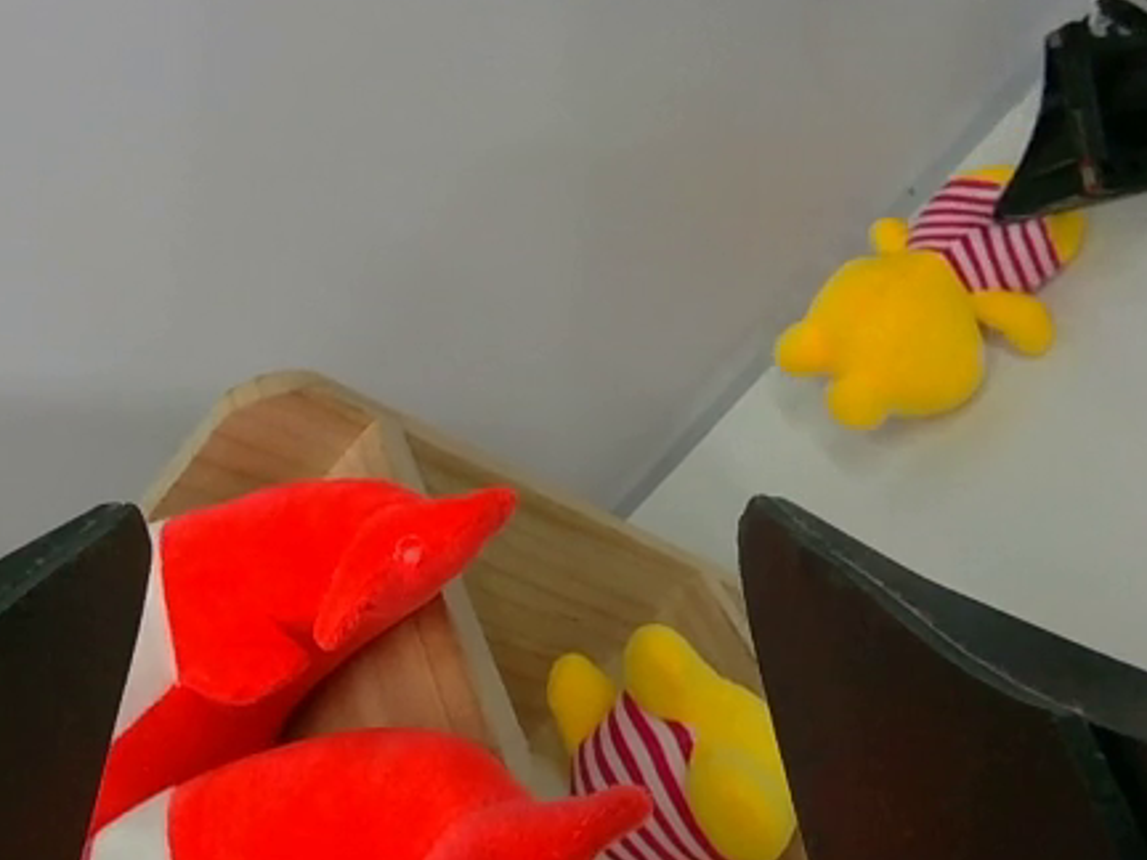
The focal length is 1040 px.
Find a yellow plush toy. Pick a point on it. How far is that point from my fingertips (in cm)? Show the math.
Where the fingertips would meet: pixel (439, 523), depth ≈ 14.9 cm
Yellow plush toy: pixel (893, 322), depth ≈ 66.0 cm
Forward = object depth - fingertip depth = 66.0 - 14.9 = 51.1 cm
Right of the fingertips ≈ 29.3 cm
Down from the fingertips ≈ -6.2 cm
Straight-line distance = sqrt(forward^2 + right^2 + down^2) = sqrt(51.1^2 + 29.3^2 + (-6.2)^2) = 59.2 cm
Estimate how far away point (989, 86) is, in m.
0.758
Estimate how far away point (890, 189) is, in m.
0.786
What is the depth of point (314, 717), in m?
0.333
